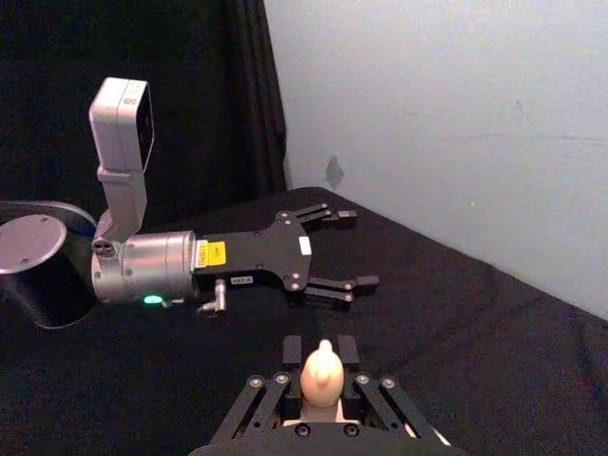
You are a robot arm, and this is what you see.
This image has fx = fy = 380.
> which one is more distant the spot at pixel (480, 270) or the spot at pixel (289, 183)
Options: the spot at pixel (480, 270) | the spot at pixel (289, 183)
the spot at pixel (289, 183)
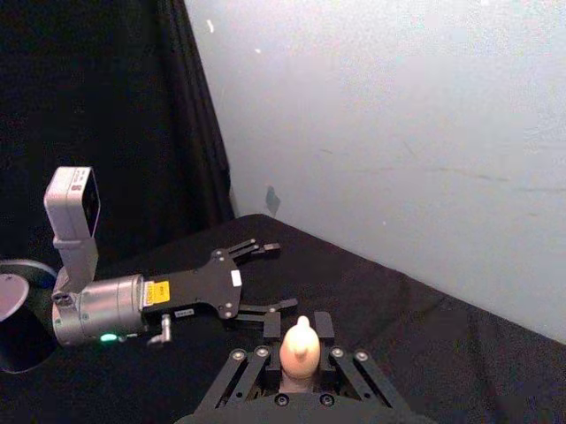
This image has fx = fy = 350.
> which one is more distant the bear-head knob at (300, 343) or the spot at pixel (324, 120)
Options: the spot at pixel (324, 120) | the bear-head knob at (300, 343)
the spot at pixel (324, 120)
